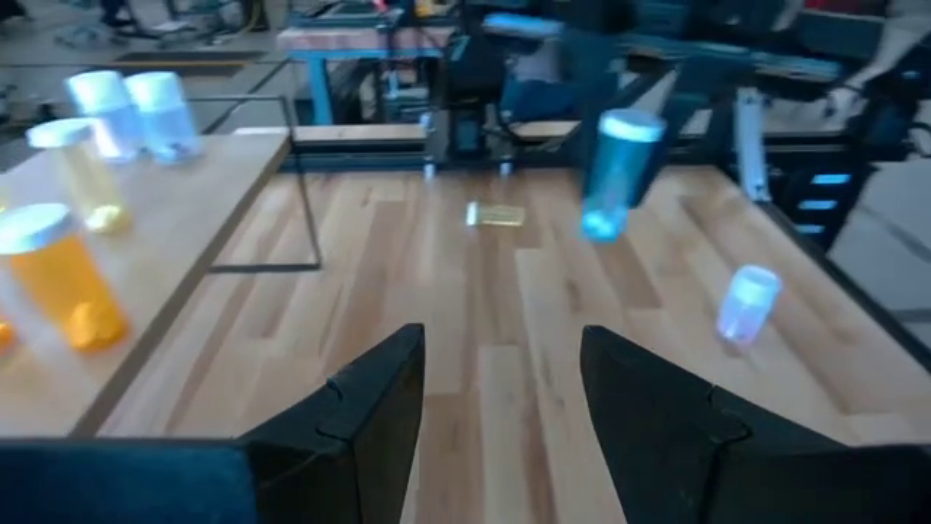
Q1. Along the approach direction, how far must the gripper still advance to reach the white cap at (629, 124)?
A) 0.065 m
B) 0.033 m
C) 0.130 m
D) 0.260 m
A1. C)

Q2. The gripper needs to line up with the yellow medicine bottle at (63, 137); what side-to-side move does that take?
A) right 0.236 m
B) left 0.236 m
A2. B)

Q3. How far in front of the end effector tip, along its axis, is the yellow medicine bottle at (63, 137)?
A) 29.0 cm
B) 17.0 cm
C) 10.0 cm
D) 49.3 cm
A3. B)

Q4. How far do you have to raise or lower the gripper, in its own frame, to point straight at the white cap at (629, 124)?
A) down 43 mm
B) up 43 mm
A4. B)

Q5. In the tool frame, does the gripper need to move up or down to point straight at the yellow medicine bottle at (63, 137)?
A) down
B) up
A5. B)

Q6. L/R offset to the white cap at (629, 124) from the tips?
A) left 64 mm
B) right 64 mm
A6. B)

